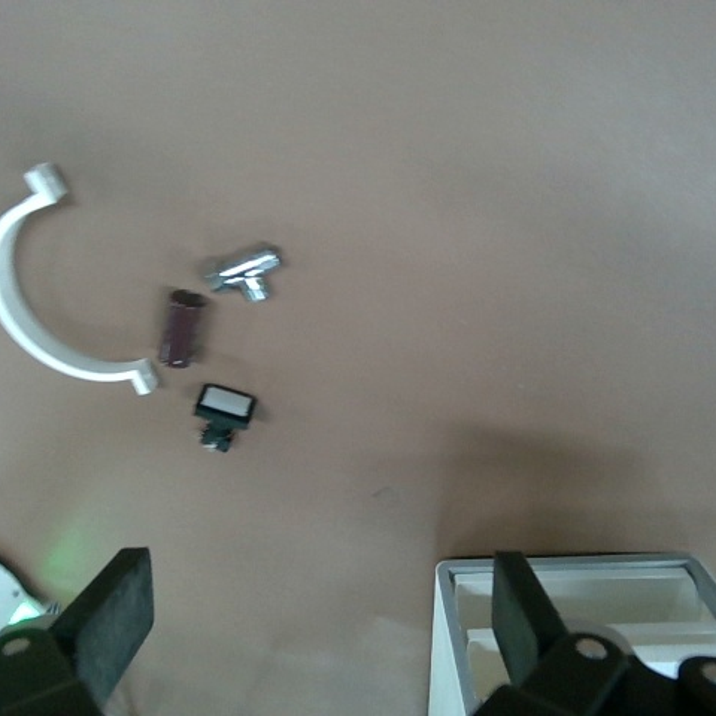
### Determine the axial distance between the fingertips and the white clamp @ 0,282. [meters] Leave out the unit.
0.314

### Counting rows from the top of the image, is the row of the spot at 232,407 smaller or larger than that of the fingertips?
smaller

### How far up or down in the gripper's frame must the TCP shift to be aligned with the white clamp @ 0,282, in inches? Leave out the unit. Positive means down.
-4.0

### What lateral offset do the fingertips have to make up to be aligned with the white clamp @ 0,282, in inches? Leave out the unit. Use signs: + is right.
-11.1

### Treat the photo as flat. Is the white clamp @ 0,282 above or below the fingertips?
above

